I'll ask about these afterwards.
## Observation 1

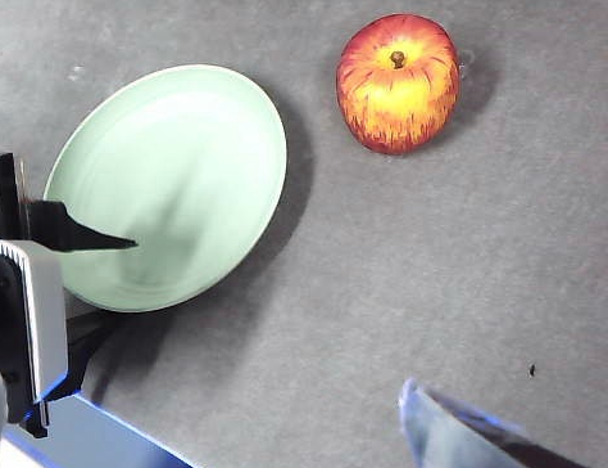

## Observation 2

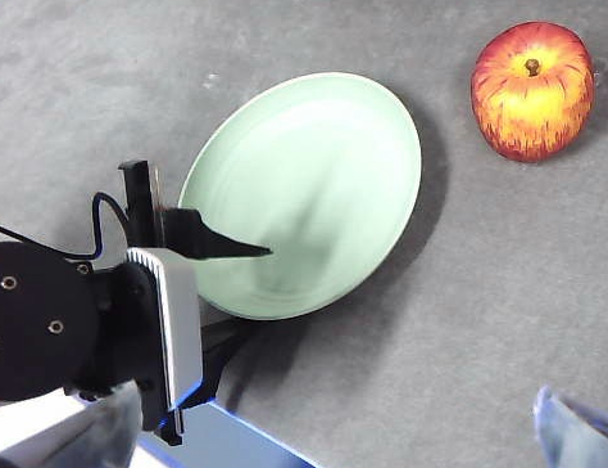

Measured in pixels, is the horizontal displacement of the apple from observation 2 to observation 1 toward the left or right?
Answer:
Left
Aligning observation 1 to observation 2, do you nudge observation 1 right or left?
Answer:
Right
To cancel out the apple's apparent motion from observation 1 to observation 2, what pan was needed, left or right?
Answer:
Right
